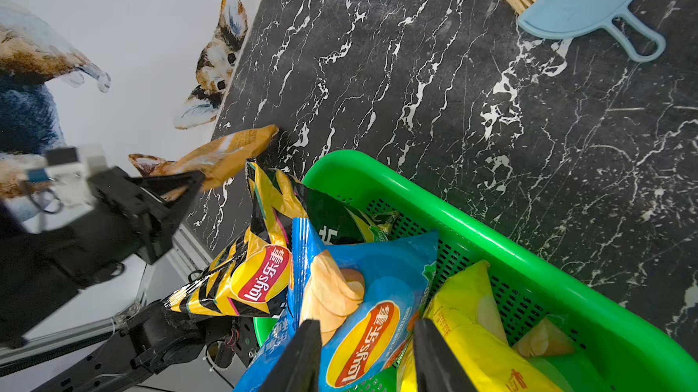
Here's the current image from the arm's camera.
Input: Operator question: is the yellow chips bag near column 515, row 389 to the gripper's left in this view?
Output: Nope.
Input: how far forward along the gripper's pointing direction is the green basket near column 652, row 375 relative to the finger tips
Measure in centimeters. Digits only.
Output: 5.1
Input: Shift the hand to face the green basket: how much over and up or down in centimeters? Digits only. Positive means right and down.
Output: [20.2, 11.3]
Input: Homework: in the wrist camera image, how far above or below the gripper axis is the yellow chips bag near column 515, row 389 in centimeters? Digits only. Positive means down.
Output: 7.0
Input: Depth to the yellow chips bag near column 515, row 389, please. Measure in centimeters. Digits only.
Output: 14.3
